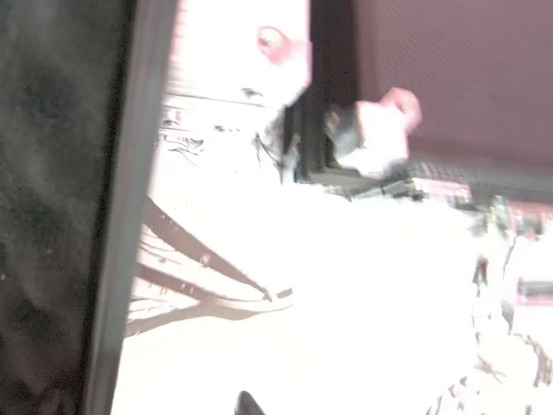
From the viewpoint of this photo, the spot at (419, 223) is 227 mm away.
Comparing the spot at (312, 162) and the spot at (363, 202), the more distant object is the spot at (363, 202).
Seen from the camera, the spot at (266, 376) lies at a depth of 183 mm.
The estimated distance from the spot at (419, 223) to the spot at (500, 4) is 92 mm.
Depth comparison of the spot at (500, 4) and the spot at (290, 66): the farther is the spot at (500, 4).
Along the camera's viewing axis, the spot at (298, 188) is 205 mm out.
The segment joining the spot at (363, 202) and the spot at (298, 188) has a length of 32 mm.
